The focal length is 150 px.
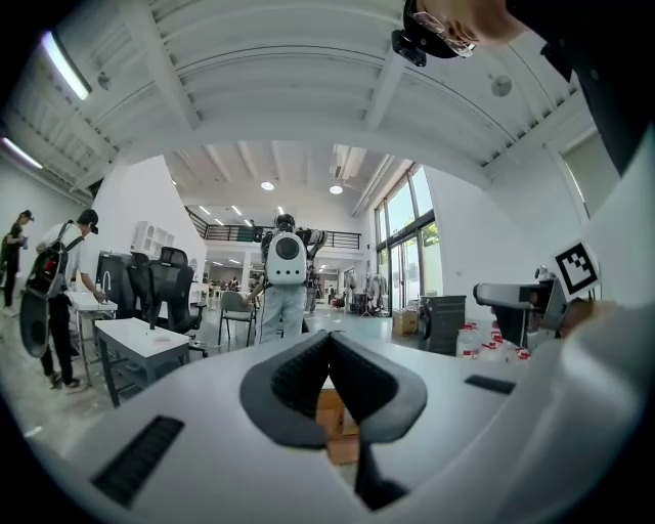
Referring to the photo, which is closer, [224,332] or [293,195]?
[224,332]

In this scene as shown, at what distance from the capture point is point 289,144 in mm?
4550

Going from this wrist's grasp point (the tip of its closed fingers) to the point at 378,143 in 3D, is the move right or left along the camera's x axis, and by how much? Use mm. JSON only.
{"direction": "right", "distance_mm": 494}

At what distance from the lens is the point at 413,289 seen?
3678 millimetres

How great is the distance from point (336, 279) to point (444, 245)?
514.7cm

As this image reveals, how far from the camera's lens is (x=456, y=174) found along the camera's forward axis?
4.787ft

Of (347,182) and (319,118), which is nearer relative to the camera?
(319,118)

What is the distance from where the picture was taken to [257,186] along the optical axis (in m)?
6.226

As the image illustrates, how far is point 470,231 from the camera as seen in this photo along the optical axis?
75.06 inches

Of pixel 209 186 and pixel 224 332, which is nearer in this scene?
pixel 224 332

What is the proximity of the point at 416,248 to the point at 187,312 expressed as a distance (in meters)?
4.553

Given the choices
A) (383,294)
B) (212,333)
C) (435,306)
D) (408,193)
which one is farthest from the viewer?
(383,294)

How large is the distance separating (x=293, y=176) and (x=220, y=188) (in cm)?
338.9

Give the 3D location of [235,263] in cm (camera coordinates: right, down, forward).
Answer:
(-392.6, 18.3, 612.6)

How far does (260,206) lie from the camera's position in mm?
6225

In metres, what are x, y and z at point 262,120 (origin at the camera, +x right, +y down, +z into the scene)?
(-0.600, -1.300, 1.092)

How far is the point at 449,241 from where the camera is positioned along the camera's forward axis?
234.0 centimetres

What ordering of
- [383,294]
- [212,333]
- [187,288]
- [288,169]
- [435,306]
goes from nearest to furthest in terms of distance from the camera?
1. [187,288]
2. [435,306]
3. [212,333]
4. [383,294]
5. [288,169]

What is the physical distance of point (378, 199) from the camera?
18.541 feet

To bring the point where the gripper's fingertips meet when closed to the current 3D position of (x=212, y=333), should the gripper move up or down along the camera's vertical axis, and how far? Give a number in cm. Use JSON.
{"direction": "down", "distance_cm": 118.9}

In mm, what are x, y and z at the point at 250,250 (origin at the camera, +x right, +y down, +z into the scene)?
(-3161, -376, 6000)

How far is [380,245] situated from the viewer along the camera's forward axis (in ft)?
18.689

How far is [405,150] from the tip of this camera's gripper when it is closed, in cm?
185.5

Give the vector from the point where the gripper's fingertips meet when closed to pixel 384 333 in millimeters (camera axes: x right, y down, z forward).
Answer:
(1156, 1448, 2753)

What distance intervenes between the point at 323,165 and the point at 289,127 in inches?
186.35

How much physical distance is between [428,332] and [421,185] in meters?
3.605

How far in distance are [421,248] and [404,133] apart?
9.616 ft
